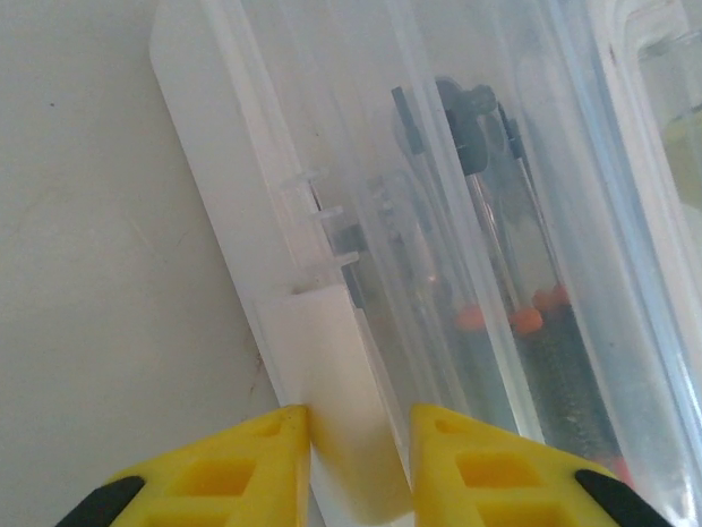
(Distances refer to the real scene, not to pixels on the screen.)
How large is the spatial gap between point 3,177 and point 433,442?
0.456 ft

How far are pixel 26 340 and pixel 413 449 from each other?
115 millimetres

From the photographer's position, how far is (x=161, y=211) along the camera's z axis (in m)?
0.152

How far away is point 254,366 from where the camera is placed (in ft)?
0.531

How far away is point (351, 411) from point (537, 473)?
37 millimetres

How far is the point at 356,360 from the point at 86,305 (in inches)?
3.66

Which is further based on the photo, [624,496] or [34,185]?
[34,185]

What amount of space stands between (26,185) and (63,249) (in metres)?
0.022

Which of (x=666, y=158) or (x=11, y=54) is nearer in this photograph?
(x=11, y=54)

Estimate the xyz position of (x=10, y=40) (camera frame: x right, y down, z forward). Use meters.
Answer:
(-0.104, -0.068, 0.135)

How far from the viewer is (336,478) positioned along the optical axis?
9.3 cm

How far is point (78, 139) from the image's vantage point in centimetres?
14.1

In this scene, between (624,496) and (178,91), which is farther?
(178,91)

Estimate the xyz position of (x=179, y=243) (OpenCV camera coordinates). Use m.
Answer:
(-0.059, -0.007, 0.153)

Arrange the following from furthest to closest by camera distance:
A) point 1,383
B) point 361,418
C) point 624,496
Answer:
point 1,383 → point 361,418 → point 624,496

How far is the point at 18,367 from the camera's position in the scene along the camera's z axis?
12.4cm

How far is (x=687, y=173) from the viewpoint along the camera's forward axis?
185 millimetres

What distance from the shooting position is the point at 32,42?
0.138 meters

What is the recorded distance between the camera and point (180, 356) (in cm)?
14.8

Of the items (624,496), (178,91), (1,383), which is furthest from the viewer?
(178,91)

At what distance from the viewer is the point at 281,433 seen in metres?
0.078

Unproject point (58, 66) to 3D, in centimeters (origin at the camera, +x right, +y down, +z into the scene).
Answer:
(-9.4, -6.3, 14.1)
